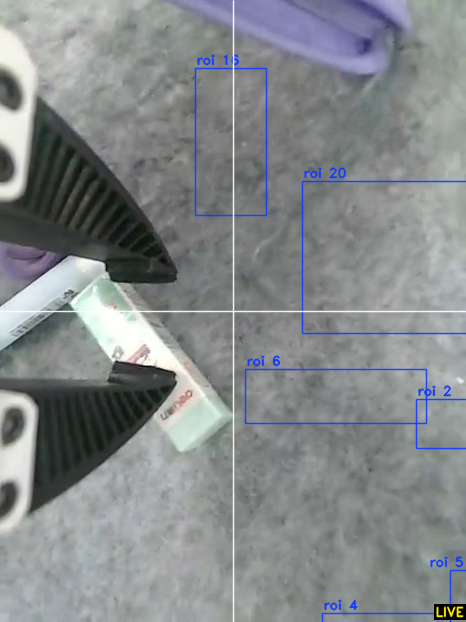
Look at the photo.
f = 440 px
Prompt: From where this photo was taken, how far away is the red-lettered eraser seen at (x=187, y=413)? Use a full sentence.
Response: The estimated depth of the red-lettered eraser seen at (x=187, y=413) from the camera is 13.3 cm.

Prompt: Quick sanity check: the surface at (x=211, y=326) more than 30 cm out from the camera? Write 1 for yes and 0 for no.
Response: 0

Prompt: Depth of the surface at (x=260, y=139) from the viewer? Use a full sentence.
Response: The distance between the lens and the surface at (x=260, y=139) is 15.6 cm.

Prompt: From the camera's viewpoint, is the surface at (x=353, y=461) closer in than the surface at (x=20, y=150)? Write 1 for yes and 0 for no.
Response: 0

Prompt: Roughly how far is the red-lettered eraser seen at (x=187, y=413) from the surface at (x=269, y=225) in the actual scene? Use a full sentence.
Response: The segment joining the red-lettered eraser seen at (x=187, y=413) and the surface at (x=269, y=225) has a length of 6.8 cm.

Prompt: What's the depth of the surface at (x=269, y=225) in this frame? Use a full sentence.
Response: The surface at (x=269, y=225) appears at a camera distance of 14.9 cm.

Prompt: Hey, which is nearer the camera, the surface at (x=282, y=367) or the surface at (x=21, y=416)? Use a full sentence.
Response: Depth-wise, of the surface at (x=282, y=367) and the surface at (x=21, y=416), the nearer is the surface at (x=21, y=416).

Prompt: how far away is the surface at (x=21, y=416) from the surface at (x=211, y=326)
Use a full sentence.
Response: Between the surface at (x=211, y=326) and the surface at (x=21, y=416), the distance is 7.7 cm.

